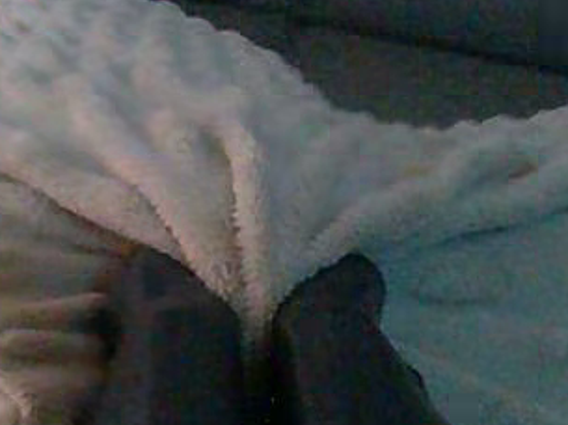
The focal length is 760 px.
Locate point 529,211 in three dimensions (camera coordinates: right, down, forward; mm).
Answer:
(36, 0, 117)

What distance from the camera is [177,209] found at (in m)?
0.097

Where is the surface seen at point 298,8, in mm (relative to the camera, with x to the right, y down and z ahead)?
(17, -259, 991)

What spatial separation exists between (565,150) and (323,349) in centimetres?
7.1

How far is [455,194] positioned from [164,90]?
0.051 meters

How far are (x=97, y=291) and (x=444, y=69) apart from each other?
2.889 ft

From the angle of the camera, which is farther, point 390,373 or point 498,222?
point 498,222

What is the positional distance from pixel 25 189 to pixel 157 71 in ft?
0.139

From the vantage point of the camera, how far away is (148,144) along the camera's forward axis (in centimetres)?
11.0

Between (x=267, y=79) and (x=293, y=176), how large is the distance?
0.155 feet

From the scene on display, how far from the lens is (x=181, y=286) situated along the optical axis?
0.083m

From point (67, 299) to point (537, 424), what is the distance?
6.2 cm

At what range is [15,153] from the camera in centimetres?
10.7

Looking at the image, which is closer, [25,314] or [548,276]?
[25,314]

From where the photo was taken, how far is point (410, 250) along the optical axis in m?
0.108

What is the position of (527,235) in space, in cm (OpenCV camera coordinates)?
(3.6, 0.4, 11.8)

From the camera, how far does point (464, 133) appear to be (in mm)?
134

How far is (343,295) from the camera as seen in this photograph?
8.5 centimetres

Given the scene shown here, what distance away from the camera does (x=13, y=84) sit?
0.131m

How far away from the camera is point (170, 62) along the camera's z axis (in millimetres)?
146
